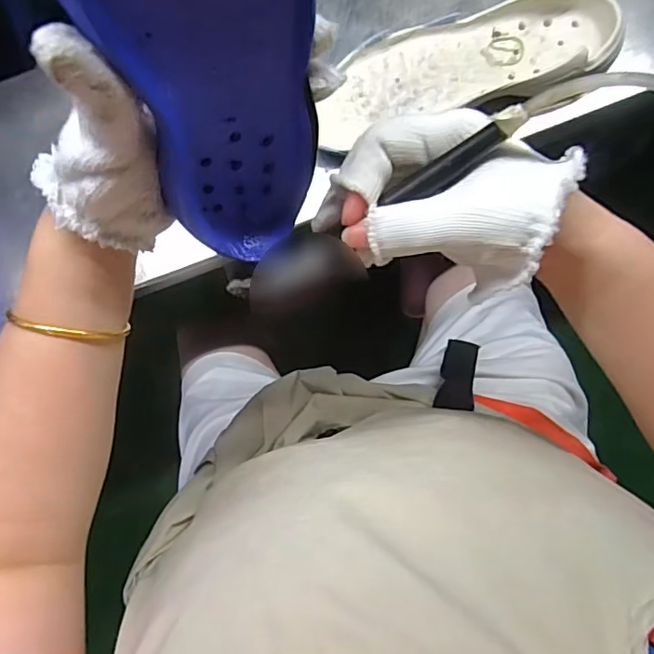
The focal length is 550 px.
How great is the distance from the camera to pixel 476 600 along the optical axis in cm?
19.4

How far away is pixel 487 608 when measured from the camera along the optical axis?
0.628 ft

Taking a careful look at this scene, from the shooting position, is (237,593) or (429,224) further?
(429,224)

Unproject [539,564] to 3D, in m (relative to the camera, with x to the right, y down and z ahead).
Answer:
(0.080, 0.089, 0.207)

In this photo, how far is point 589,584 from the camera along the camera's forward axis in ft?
0.651

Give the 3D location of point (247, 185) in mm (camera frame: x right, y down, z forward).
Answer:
(-43, -77, 296)

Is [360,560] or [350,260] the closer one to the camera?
[360,560]

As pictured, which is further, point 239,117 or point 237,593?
point 239,117

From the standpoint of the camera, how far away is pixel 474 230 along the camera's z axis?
0.244 m

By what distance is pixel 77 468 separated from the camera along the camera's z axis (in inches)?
11.68

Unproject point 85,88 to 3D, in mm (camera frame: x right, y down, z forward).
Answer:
(-86, -84, 193)

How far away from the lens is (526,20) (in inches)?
19.19

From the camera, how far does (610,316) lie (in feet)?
0.905

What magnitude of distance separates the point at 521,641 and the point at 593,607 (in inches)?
1.20

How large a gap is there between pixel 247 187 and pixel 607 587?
243 millimetres

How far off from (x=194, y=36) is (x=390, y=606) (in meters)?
0.223

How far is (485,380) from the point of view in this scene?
0.545m

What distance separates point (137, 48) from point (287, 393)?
31.3 centimetres

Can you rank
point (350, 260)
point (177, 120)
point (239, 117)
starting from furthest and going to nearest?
point (350, 260), point (239, 117), point (177, 120)

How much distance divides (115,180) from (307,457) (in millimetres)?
168

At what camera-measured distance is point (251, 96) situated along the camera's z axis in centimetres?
24.9

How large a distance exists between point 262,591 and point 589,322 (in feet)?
0.678

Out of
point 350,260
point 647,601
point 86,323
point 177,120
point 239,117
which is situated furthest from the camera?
point 350,260
